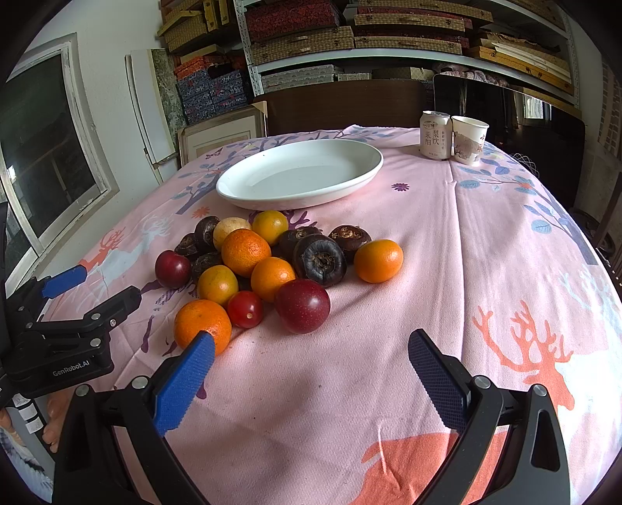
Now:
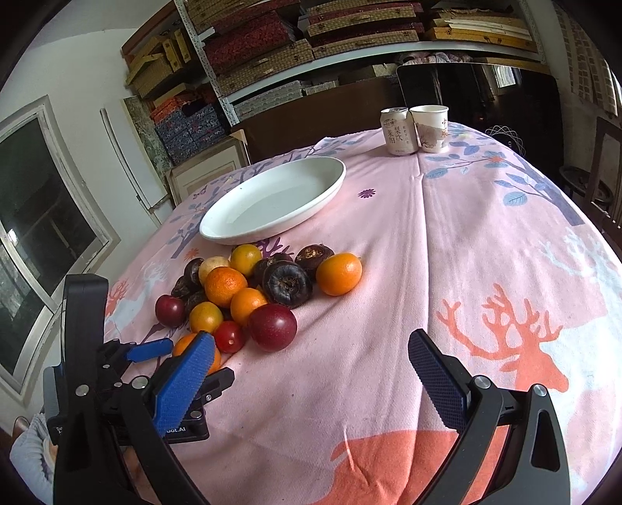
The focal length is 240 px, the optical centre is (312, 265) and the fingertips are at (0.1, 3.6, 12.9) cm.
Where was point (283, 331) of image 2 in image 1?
[318, 311]
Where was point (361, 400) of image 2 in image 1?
[397, 398]
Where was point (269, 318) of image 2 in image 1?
[305, 295]
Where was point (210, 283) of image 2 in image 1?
[230, 245]
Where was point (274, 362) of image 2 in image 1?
[297, 345]
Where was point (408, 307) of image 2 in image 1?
[445, 308]
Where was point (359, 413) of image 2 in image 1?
[395, 413]
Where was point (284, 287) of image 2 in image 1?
[318, 263]
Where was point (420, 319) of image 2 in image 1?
[457, 321]
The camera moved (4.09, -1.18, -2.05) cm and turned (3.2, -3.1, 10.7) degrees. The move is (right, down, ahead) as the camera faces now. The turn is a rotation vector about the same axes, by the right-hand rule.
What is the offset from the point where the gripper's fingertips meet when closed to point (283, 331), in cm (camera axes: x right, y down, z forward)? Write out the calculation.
In image 1: (318, 311)
Lens distortion: small
Corrected for the turn = (318, 311) rotated by (-3.2, 3.1, -10.7) degrees = (341, 322)
Parallax in x = 341 - 283 = 58 px
Pixels from centre = 341 - 312 = 29 px
Depth = (focal length * move right - pixels from centre * move ahead) / parallax = (240 * 4.09 - 29 * (-2.05)) / 58 = (981.6 - (-59.45)) / 58 = 1041.05 / 58 = 17.9 cm
Right of the camera: about -2.3 cm
Down from the camera: about 5.1 cm
Offset = (right, down, depth) - fingertips = (-2.3, 5.1, 17.9) - (0.1, 3.6, 12.9) = (-2.4, 1.5, 5.0) cm
Between the fingers? no
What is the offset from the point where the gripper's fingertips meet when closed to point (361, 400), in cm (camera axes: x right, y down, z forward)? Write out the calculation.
In image 1: (397, 398)
Lens distortion: too large to triangulate
Depth by eye: about 13.4 cm
Right of the camera: about 3.1 cm
Down from the camera: about 8.7 cm
Offset = (right, down, depth) - fingertips = (3.1, 8.7, 13.4) - (0.1, 3.6, 12.9) = (3.0, 5.1, 0.5) cm
Between the fingers? no
